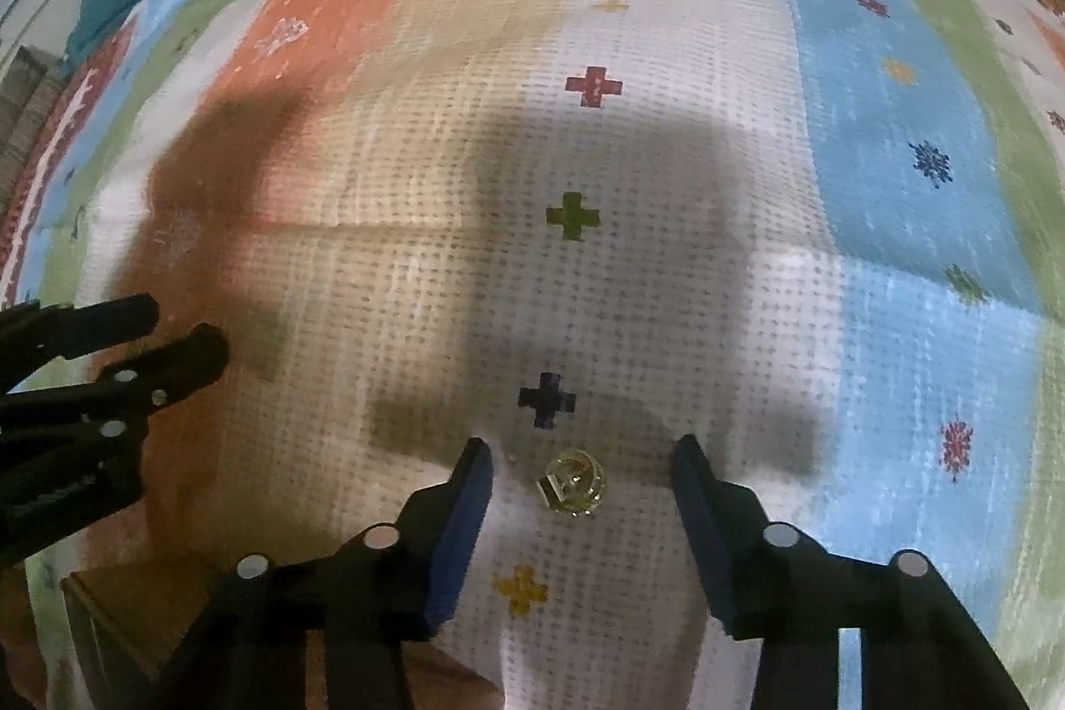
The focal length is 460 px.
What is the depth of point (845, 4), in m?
0.169
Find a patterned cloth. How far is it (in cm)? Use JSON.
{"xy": [811, 201], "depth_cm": 13.6}
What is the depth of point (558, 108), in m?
0.148
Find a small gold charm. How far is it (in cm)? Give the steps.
Pixel: (572, 486)
Edges: (548, 465), (598, 503)
Size in pixels = √((598 − 548)² + (503 − 465)²) = 63 px
Physical size ≈ 1.7 cm
Distance = focal length × physical size / size in pixels = 460 × 1.7 / 63 = 12.4 cm
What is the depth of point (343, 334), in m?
0.134
